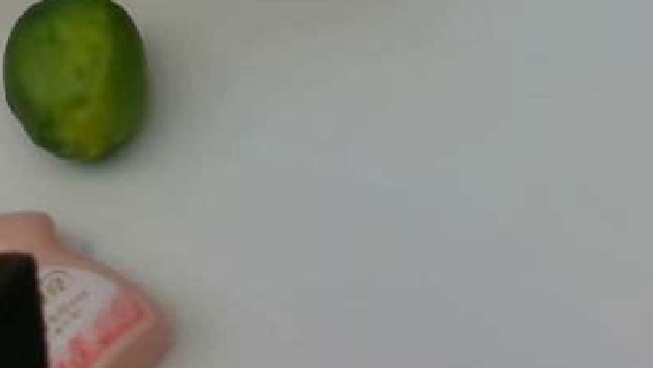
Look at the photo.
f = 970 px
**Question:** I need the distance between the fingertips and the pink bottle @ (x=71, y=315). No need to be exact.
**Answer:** 0.25 meters

